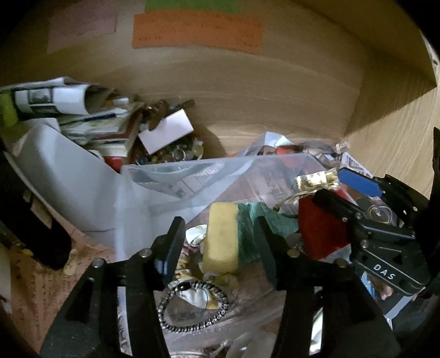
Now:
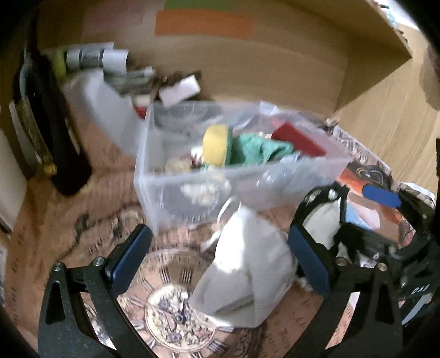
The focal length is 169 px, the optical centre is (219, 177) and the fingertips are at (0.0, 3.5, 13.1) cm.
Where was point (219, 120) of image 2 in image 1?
[219, 168]
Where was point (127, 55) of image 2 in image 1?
[85, 92]
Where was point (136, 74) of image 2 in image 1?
[104, 114]
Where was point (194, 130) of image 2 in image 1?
[187, 188]
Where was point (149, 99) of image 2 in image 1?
[124, 150]
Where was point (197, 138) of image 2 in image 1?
[192, 199]
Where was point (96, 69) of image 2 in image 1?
[48, 118]
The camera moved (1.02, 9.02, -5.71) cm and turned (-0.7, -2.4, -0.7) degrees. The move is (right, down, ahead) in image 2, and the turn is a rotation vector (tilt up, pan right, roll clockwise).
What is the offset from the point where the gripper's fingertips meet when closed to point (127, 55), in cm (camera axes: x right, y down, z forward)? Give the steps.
Match in image 1: (85, 92)
Lens distortion: too large to triangulate
Depth by eye ≈ 16.6 cm
Right of the camera ≈ -13.2 cm
Down from the camera ≈ -17.4 cm
Offset = (right, down, depth) - fingertips = (-13.2, -17.4, 16.6) - (0.0, 3.5, 13.1) = (-13.2, -20.9, 3.5) cm
Would closing now pinch that exact spot? no
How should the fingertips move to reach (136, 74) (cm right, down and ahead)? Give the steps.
Match in image 1: (104, 114)
Lens distortion: too large to triangulate
Depth by eye ≈ 20.7 cm
Right of the camera ≈ -13.2 cm
Down from the camera ≈ -16.4 cm
Offset = (right, down, depth) - fingertips = (-13.2, -16.4, 20.7) - (0.0, 3.5, 13.1) = (-13.2, -19.9, 7.6) cm
Would closing now pinch that exact spot? no
